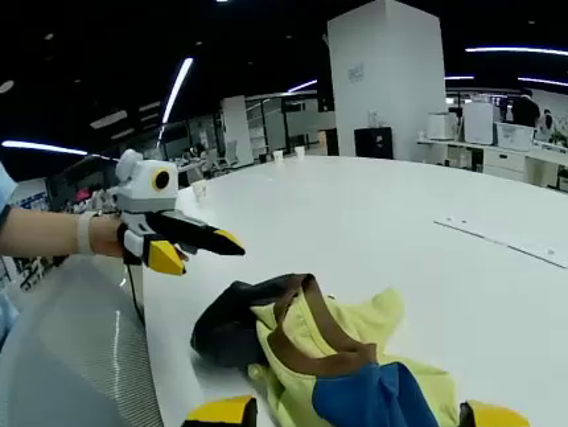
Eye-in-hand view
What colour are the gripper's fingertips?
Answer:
Yellow and black
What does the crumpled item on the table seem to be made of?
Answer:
It seems to be made of soft fabric.
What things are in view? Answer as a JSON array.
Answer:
["table", "crumpled clothing", "hand-held gripper", "person's arm", "wristband", "pillar", "ceiling lights", "cups", "cabinets"]
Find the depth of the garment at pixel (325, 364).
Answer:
around 0.18 metres
